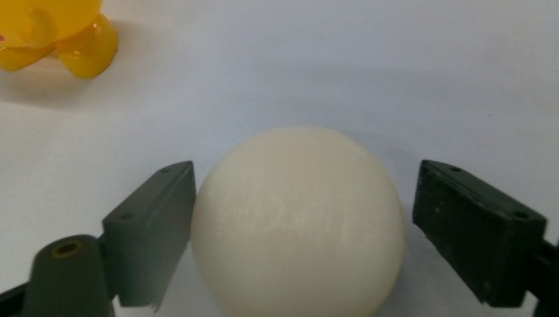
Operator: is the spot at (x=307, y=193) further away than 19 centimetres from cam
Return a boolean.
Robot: false
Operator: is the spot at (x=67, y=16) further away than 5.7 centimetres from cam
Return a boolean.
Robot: true
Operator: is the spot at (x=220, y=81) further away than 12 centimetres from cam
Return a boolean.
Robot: true
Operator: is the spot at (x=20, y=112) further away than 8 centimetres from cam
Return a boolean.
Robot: true
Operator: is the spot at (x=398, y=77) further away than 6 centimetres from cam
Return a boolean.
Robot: true
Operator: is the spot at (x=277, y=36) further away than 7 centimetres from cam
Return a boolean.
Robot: true
